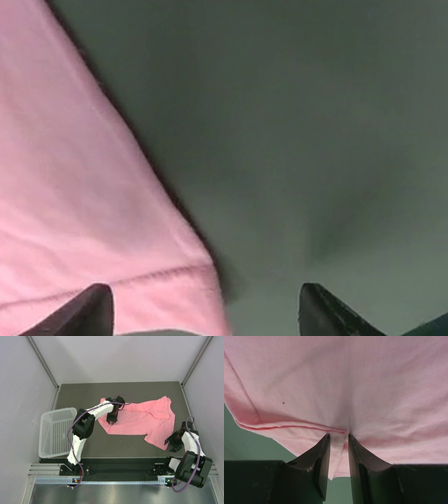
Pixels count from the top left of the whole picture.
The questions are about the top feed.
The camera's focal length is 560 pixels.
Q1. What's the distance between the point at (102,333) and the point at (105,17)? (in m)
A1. 0.069

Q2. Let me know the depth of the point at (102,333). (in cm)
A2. 12.5

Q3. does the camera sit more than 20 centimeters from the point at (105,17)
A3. No.

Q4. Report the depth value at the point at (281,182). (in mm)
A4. 140

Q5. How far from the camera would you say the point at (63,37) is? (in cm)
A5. 12.0

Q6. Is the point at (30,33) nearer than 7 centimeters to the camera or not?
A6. No.

